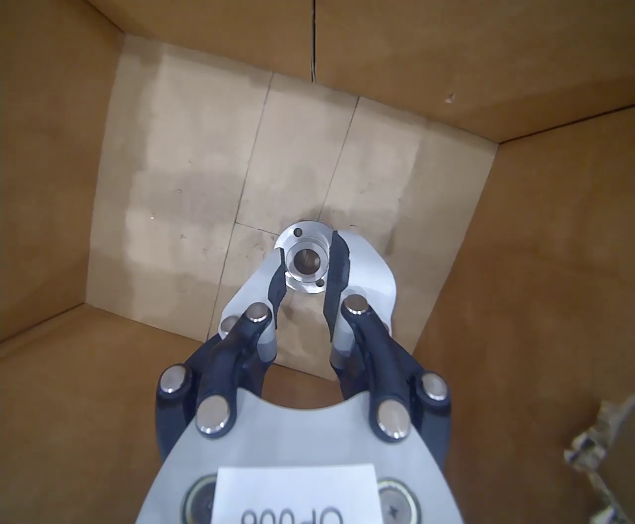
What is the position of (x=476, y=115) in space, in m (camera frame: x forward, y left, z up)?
(0.139, -0.105, 0.085)

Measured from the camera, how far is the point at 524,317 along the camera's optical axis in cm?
11.3

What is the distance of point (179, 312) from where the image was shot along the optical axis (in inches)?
7.95

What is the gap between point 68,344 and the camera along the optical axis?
0.16 metres

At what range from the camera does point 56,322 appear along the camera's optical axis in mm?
170

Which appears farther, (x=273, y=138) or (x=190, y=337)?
(x=190, y=337)

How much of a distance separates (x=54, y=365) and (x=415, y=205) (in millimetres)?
267

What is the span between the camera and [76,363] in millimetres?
147

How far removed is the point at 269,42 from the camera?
5.14 inches

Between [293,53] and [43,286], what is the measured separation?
0.23 m

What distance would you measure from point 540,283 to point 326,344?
0.15m

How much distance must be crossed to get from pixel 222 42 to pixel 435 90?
0.436 ft

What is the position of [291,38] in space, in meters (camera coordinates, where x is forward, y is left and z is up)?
(0.121, 0.009, 0.114)

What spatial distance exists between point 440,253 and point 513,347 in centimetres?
8.6

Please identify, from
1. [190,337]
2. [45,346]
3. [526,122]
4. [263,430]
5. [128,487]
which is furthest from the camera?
[190,337]

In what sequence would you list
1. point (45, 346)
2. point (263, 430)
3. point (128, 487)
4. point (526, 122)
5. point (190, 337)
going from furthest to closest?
point (190, 337) → point (45, 346) → point (526, 122) → point (128, 487) → point (263, 430)

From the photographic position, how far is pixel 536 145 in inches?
5.20

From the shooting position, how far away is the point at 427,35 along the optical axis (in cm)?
9.2

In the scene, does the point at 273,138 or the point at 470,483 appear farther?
the point at 273,138

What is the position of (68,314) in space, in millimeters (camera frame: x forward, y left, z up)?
(182, 193, -50)

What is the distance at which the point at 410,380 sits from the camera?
0.07 meters

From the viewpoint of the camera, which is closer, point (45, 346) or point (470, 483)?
point (470, 483)

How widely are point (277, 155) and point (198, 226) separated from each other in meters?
0.08
